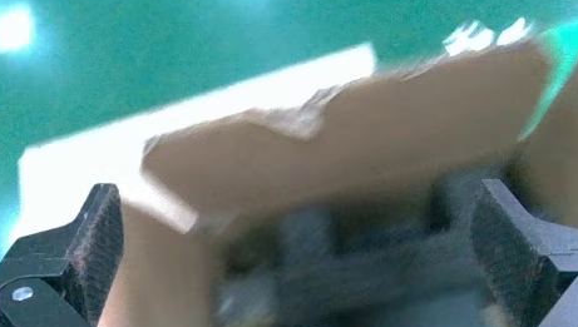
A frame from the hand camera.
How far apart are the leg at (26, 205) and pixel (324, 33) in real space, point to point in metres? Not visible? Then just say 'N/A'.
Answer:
N/A
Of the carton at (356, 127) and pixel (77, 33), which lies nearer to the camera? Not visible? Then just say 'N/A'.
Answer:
carton at (356, 127)
